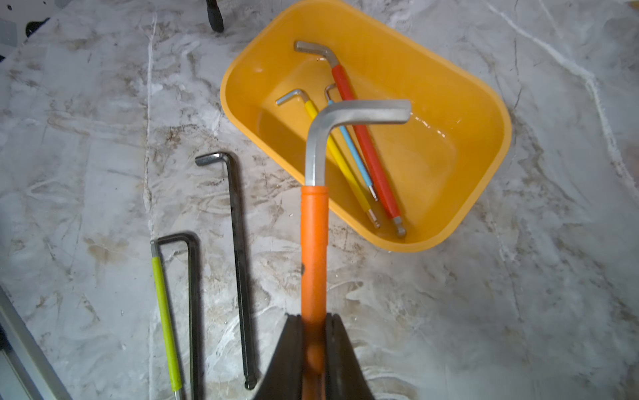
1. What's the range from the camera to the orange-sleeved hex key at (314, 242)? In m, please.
That's 0.083 m.
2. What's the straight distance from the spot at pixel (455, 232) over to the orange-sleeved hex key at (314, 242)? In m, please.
Roughly 0.202 m.
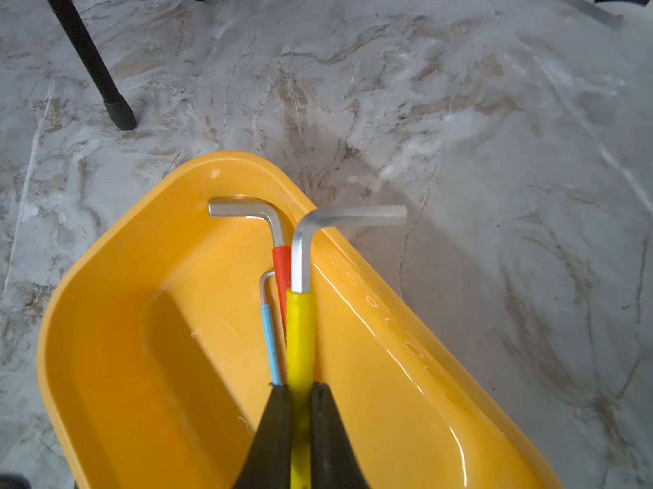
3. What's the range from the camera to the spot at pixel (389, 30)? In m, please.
That's 0.233 m.
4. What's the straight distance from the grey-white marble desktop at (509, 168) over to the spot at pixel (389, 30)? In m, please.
Roughly 0.142 m.
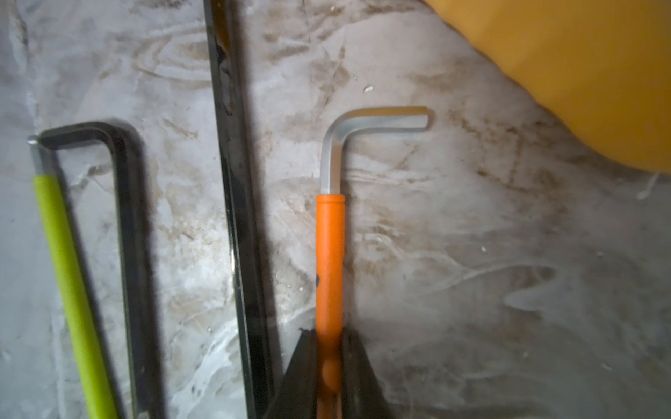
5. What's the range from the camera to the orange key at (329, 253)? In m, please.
That's 0.089 m.
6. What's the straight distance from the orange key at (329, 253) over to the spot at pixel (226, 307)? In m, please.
Roughly 0.054 m.
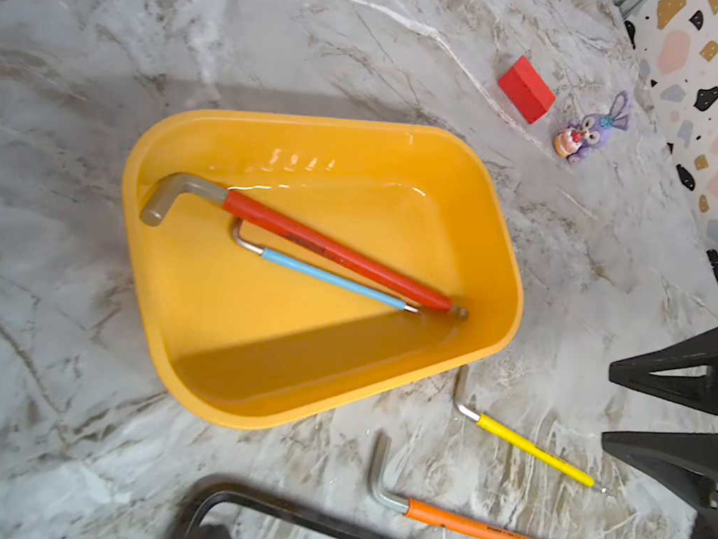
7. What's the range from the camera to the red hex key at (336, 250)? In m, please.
That's 0.344 m.
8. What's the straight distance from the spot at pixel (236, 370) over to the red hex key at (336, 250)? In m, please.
Roughly 0.096 m.
